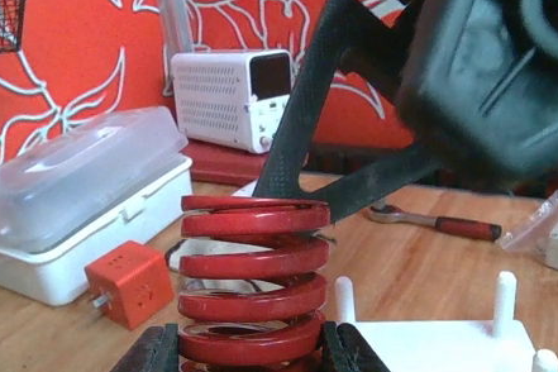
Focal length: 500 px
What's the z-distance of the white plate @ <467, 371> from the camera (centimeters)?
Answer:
The white plate @ <467, 371> sits about 36.2 centimetres away.
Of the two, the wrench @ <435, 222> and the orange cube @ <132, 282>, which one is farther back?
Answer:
The wrench lies farther out.
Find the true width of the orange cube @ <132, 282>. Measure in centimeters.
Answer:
About 6.8 centimetres across.
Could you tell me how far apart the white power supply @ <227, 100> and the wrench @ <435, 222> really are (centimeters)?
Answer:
roughly 34.3 centimetres
